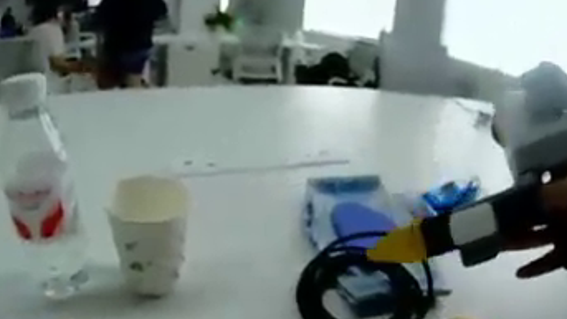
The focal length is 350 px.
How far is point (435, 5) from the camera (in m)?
2.36
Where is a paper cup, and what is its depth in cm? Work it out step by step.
Pixel: (151, 204)
Endpoints: (139, 295), (151, 178)
Size in pixels = √((151 − 139)² + (295 − 178)²) = 118 px
Real size ≈ 9.6 cm
Distance from the camera = focal length × real size / size in pixels = 350 × 9.6 / 118 = 28.5 cm
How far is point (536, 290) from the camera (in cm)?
28.0
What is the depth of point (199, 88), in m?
0.99
